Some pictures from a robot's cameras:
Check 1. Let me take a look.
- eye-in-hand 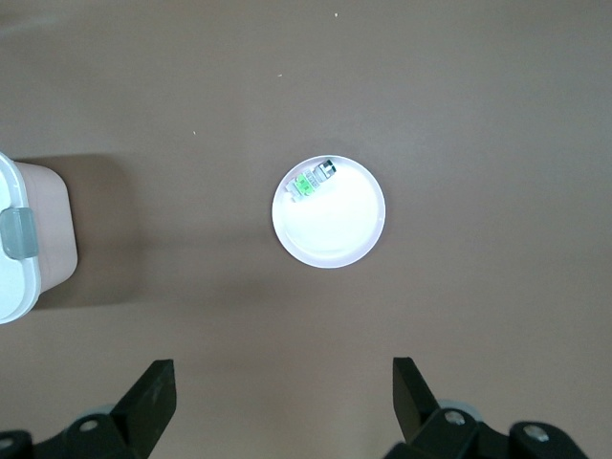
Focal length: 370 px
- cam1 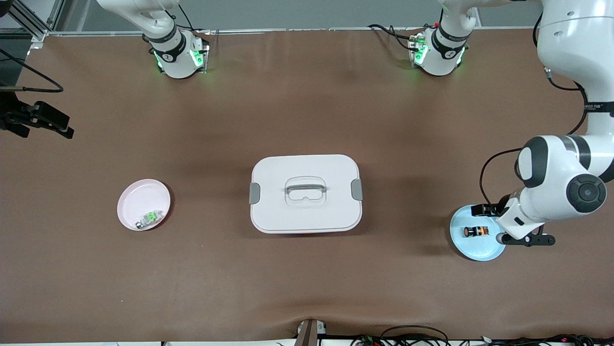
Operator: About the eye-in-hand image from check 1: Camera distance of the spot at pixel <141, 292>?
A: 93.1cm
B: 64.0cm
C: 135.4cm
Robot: B: 64.0cm
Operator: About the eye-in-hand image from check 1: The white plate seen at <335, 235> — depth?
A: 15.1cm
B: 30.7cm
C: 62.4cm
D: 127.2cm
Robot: C: 62.4cm
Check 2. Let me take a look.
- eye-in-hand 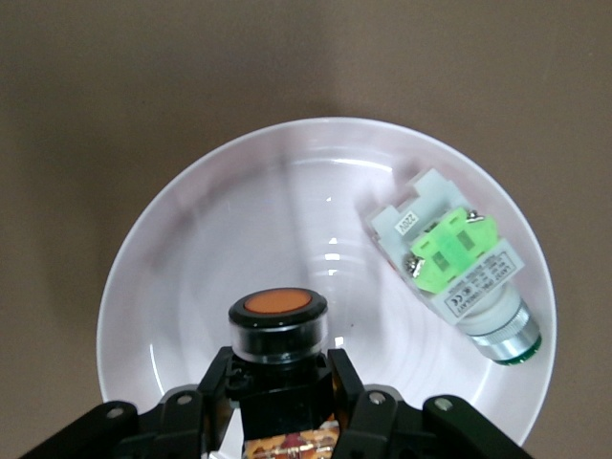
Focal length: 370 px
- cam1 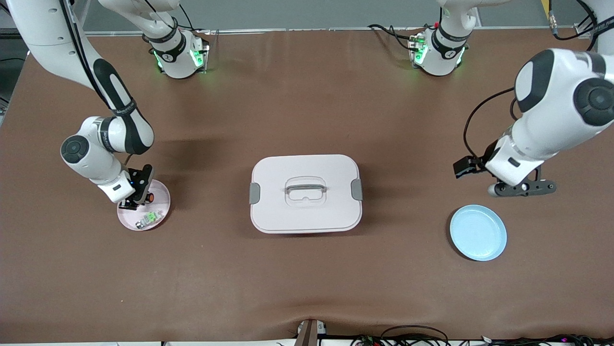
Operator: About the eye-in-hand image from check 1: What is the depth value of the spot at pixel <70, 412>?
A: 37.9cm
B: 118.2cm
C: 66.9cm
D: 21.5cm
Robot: C: 66.9cm
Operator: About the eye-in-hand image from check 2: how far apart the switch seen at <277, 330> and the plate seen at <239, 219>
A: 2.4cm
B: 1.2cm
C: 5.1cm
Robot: C: 5.1cm
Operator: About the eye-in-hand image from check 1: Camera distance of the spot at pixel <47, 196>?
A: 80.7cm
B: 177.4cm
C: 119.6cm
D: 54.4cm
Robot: D: 54.4cm
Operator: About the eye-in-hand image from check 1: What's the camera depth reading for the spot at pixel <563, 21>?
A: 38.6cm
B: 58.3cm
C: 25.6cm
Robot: B: 58.3cm
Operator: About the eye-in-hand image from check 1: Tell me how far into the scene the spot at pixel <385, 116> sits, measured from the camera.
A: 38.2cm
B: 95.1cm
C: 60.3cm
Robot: C: 60.3cm
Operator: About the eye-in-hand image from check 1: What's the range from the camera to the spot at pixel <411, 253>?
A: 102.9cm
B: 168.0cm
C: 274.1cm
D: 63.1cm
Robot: D: 63.1cm
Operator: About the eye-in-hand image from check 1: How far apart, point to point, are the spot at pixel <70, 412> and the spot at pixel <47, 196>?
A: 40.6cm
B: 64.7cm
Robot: A: 40.6cm
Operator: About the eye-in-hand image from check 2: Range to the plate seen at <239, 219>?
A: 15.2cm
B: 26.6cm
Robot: A: 15.2cm
